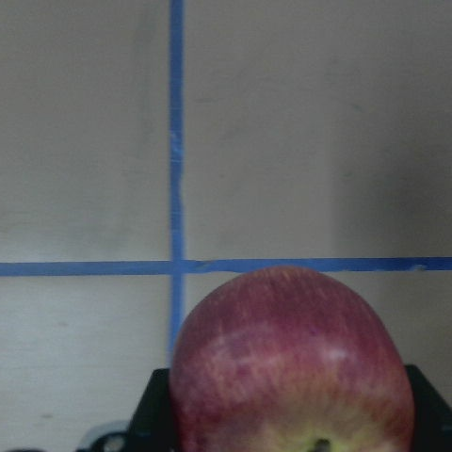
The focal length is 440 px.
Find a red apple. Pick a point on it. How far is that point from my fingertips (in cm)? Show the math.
Where the fingertips would meet: pixel (283, 384), depth ≈ 16.0 cm
Red apple: pixel (287, 364), depth ≈ 12.5 cm
Forward = object depth − fingertip depth = 12.5 − 16.0 = -3.5 cm
Right of the fingertips ≈ -0.1 cm
Down from the fingertips ≈ -1.8 cm
Total distance = √(forward² + right² + down²) = √((-3.5)² + (-0.1)² + (-1.8)²) = 3.9 cm
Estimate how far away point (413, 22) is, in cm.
31.4
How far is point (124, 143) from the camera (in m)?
0.313
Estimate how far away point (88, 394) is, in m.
0.323
